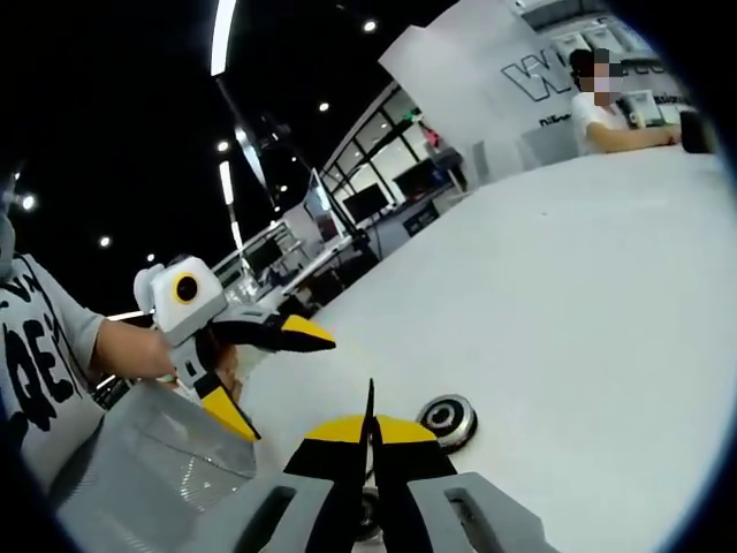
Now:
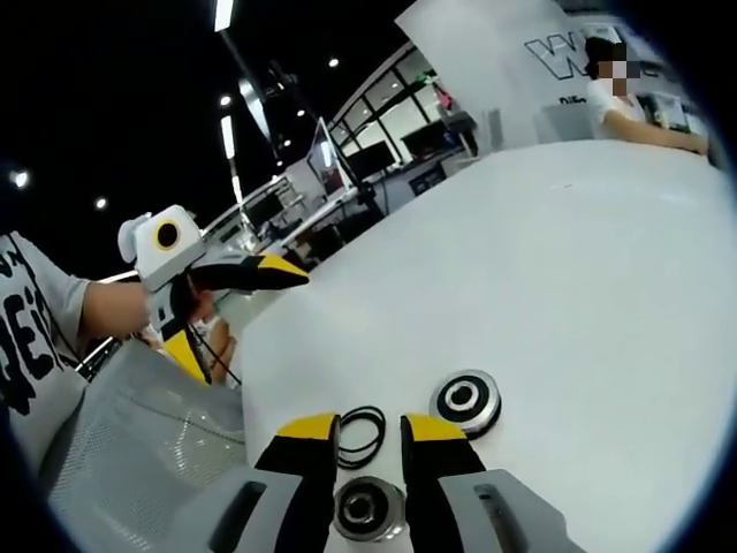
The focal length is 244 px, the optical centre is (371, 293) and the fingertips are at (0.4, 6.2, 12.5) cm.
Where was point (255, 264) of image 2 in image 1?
[278, 325]
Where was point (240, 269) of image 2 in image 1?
[263, 328]
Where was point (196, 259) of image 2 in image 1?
[217, 314]
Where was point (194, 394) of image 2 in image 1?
[205, 431]
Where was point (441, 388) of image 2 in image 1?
[424, 412]
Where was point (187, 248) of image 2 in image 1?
[207, 302]
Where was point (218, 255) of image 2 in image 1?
[238, 311]
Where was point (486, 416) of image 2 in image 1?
[461, 431]
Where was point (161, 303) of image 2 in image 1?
[187, 357]
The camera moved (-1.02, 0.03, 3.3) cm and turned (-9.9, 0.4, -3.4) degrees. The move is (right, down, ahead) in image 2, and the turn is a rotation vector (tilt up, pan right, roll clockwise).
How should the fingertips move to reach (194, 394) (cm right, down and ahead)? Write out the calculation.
Match in image 1: (205, 431)
Lens distortion: too large to triangulate
Depth by eye ≈ 22.9 cm
Right of the camera ≈ -22.6 cm
Down from the camera ≈ 12.9 cm
Offset = (right, down, depth) − fingertips = (-22.6, 12.9, 22.9) − (0.4, 6.2, 12.5) = (-23.0, 6.7, 10.4) cm
Between the fingers? no
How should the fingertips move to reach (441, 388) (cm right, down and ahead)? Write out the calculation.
Match in image 1: (424, 412)
Lens distortion: small
Without the rotation = (424, 412) rotated by (9.9, -0.4, 3.4) degrees = (413, 366)
Disparity in x = 413 − 441 = -28 px
Pixels from centre = 413 − 371 = 42 px
Depth = (focal length × move right − pixels from centre × move ahead) ÷ disparity = (244 × (-1.02) − 42 × 3.3) ÷ (-28) = (-248.88 − 138.6) ÷ (-28) = -387.48 ÷ (-28) = 13.8 cm
Right of the camera ≈ 4.4 cm
Down from the camera ≈ 6.0 cm
Offset = (right, down, depth) − fingertips = (4.4, 6.0, 13.8) − (0.4, 6.2, 12.5) = (4.0, -0.2, 1.3) cm
Between the fingers? maybe
